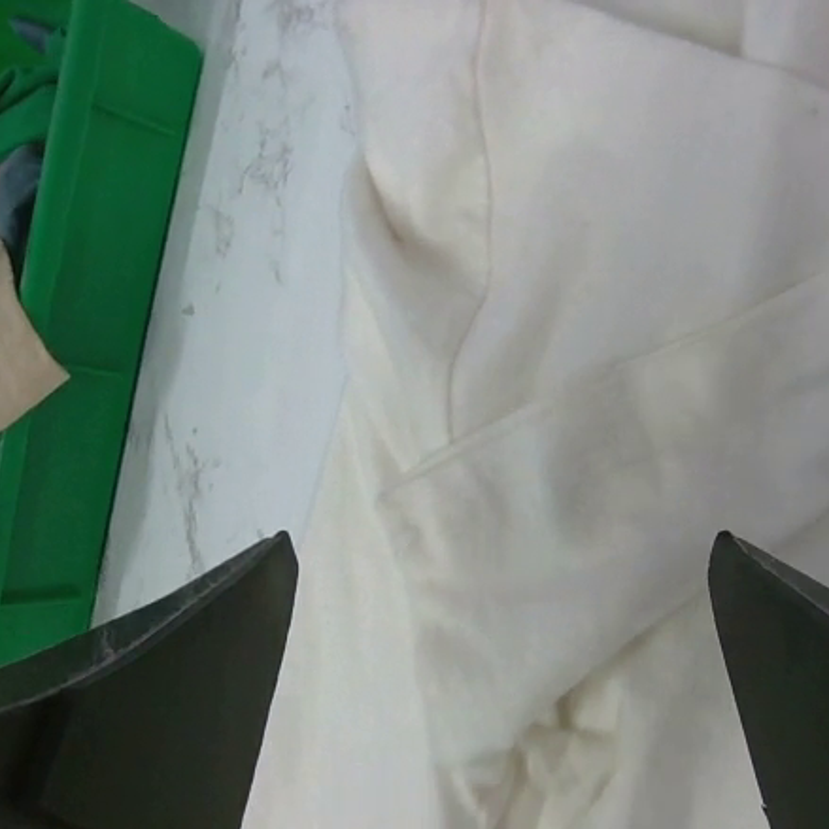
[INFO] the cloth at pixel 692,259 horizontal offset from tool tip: Right 5.1 cm
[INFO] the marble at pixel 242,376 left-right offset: Left 11.7 cm
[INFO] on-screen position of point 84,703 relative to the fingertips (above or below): Below
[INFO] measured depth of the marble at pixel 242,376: 32.9 cm
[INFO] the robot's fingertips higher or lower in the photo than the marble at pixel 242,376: Lower
